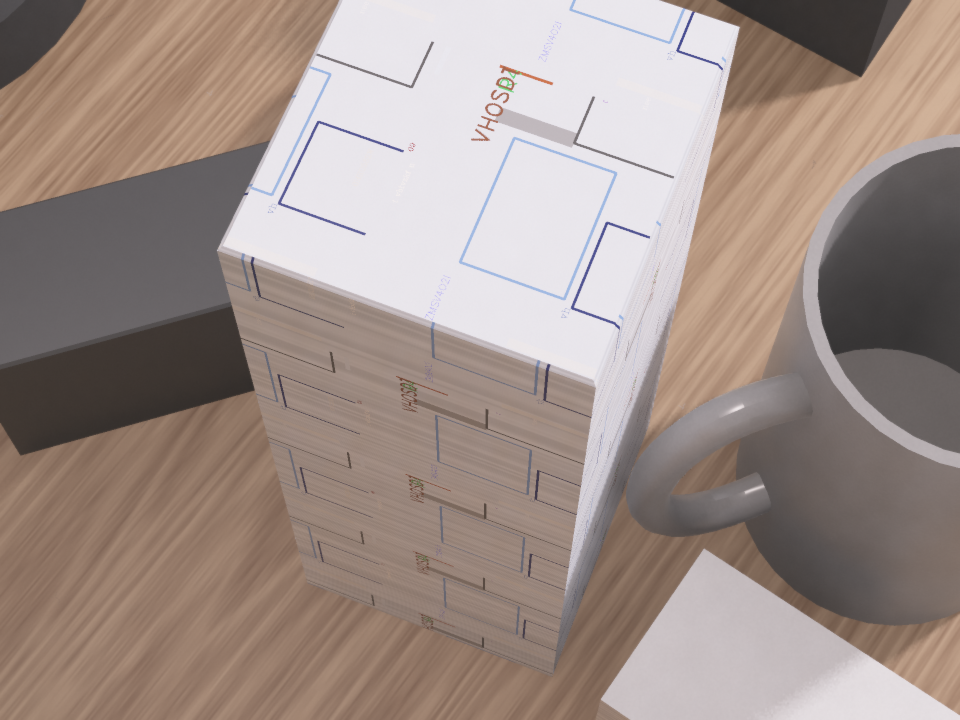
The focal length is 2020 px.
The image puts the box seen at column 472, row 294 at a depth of 32.2 cm.
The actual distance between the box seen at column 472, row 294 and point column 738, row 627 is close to 15.8 cm.
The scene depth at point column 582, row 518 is 39.5 cm.
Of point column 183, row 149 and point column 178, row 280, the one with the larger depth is point column 183, row 149.
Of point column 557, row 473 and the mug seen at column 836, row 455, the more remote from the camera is the mug seen at column 836, row 455.
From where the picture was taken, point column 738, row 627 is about 45.1 cm away.
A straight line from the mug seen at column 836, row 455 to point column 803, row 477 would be 2.6 cm long.
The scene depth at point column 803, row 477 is 44.8 cm.
